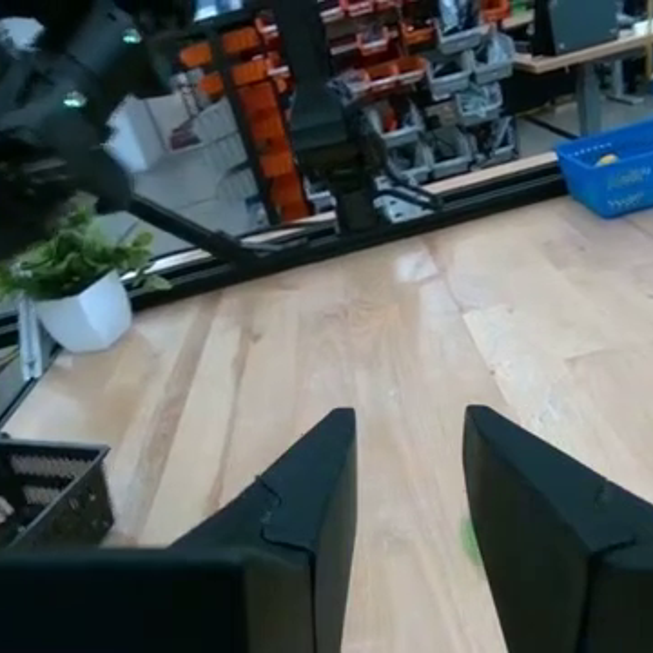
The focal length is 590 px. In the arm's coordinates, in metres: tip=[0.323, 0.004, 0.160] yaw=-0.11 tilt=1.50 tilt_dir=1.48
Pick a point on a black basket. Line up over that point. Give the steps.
Black basket: pixel (22, 497)
Where the gripper would land: below the picture
Offset right in the picture ≈ -0.277 m
Offset up in the picture ≈ 0.217 m
Picture right, in the arm's axes = (cos(yaw), sin(yaw)) = (cos(-0.11), sin(-0.11)) = (0.994, -0.110)
Picture up, in the arm's axes = (-sin(yaw), cos(yaw)) = (0.110, 0.994)
Move = offset right × picture right + offset up × picture up = -0.277 × (0.994, -0.110) + 0.217 × (0.110, 0.994) = (-0.251, 0.246) m
Goal = tip + move = (0.323, 0.004) + (-0.251, 0.246) = (0.072, 0.250) m
Distance to move = √((-0.251)² + 0.246²) = 0.351 m
Lined up already (within 0.02 m)? 0.351 ≥ 0.02, so no
